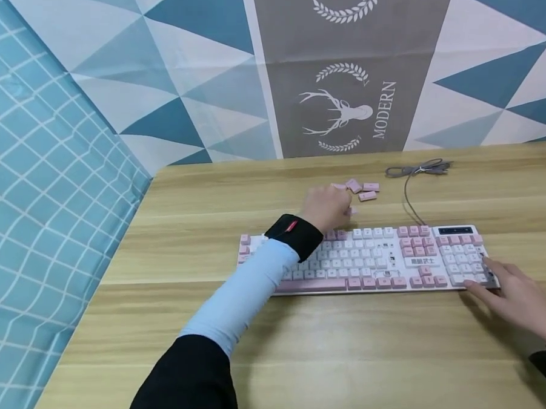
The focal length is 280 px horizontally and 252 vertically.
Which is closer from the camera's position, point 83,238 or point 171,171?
point 83,238

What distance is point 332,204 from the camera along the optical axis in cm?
43.6

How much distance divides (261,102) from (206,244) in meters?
0.347

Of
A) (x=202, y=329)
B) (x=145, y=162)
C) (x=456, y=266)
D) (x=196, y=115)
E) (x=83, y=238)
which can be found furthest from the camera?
(x=145, y=162)

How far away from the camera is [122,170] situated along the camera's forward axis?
2.224 feet

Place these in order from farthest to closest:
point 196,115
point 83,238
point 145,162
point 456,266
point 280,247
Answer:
1. point 145,162
2. point 196,115
3. point 83,238
4. point 456,266
5. point 280,247

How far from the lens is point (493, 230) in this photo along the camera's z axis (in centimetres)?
47.3

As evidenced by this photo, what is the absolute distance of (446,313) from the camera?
41.0cm

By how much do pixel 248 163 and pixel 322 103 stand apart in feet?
0.848

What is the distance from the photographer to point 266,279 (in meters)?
0.354

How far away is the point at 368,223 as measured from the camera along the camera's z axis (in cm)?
54.6

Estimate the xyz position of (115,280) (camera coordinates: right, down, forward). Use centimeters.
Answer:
(-29.0, 15.7, 55.4)

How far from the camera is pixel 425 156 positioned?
640 millimetres

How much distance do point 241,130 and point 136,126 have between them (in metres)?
0.230

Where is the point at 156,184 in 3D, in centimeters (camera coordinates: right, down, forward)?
(-28.7, -5.5, 73.3)

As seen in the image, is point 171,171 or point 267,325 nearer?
point 267,325

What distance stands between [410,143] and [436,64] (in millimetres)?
203

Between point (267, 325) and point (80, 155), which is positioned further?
point (80, 155)

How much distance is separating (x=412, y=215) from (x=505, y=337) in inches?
10.04

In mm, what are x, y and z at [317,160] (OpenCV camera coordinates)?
(112, -124, 699)

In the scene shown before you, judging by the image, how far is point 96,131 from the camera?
619mm

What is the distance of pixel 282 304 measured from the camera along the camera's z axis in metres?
0.473

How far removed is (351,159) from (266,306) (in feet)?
1.402
